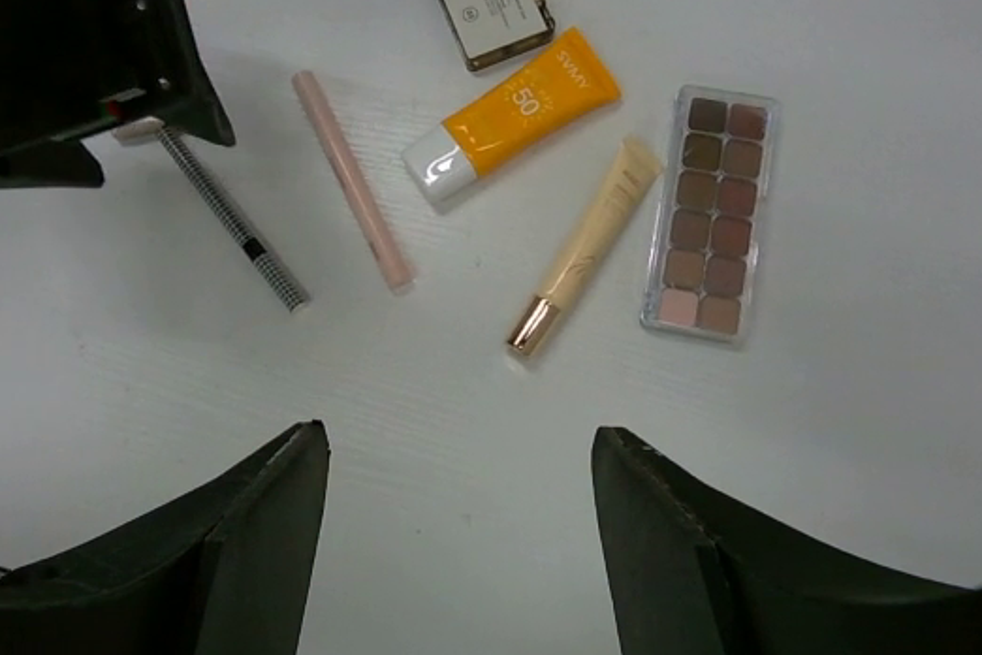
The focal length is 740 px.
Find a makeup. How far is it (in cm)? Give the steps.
Position in the image: (723, 132)
Edge pixels: (693, 333), (729, 93)
Size in the image = sqrt((729 - 693)**2 + (333 - 93)**2) = 243 px
Actual size ~ 12.9 cm
Depth = focal length * actual size / size in the image = 740 * 12.9 / 243 = 39.3 cm
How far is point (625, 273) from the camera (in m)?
0.38
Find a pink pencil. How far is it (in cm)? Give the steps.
Position in the image: (397, 273)
Edge pixels: (299, 73), (406, 289)
Size in the image = sqrt((406 - 299)**2 + (289 - 73)**2) = 241 px
Actual size ~ 13.1 cm
Depth = focal length * actual size / size in the image = 740 * 13.1 / 241 = 40.2 cm
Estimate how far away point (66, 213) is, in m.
0.40
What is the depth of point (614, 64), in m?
0.40
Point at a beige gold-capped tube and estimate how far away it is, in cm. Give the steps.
Position in the image: (636, 170)
Edge pixels: (525, 356), (648, 145)
Size in the image = sqrt((648 - 525)**2 + (356 - 145)**2) = 244 px
Actual size ~ 12.7 cm
Depth = focal length * actual size / size in the image = 740 * 12.7 / 244 = 38.5 cm
